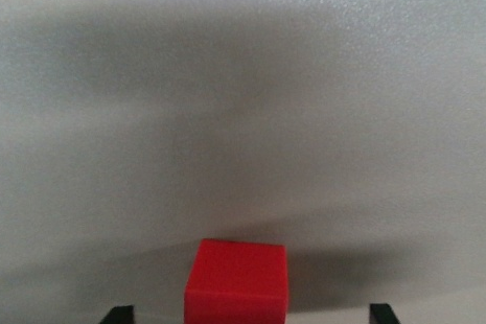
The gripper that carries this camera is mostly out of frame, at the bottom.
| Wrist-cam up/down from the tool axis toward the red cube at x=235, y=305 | up |
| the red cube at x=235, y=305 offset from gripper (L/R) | 0.4 centimetres left |
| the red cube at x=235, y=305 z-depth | 13.9 centimetres |
